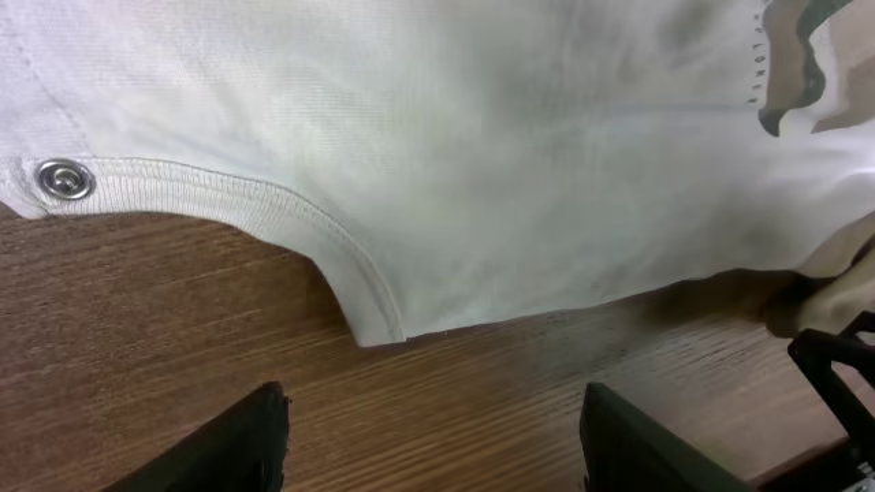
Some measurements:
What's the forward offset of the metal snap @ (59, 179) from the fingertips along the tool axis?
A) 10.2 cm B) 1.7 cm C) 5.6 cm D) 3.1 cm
B
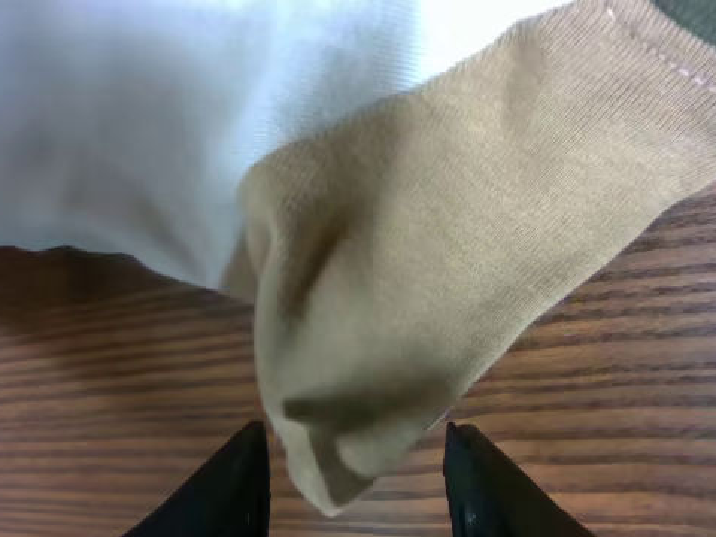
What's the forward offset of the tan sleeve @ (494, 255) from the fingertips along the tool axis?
1.0 cm
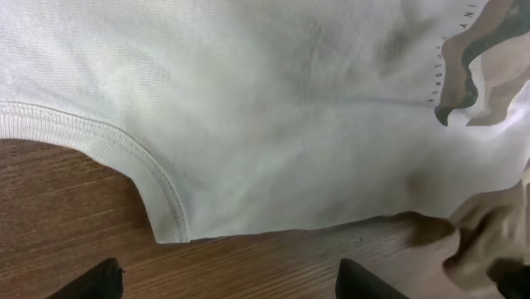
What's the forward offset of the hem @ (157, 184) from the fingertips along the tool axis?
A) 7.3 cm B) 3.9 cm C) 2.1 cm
B
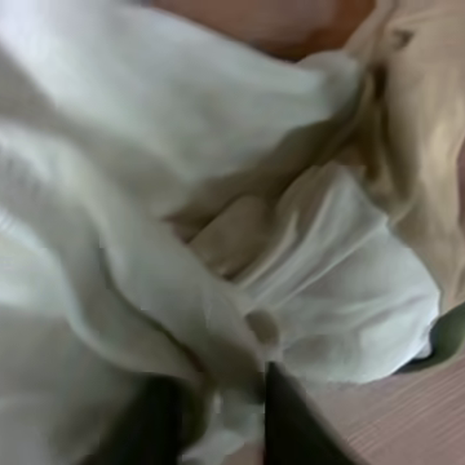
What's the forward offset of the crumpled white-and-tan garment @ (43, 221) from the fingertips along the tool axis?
1.8 cm
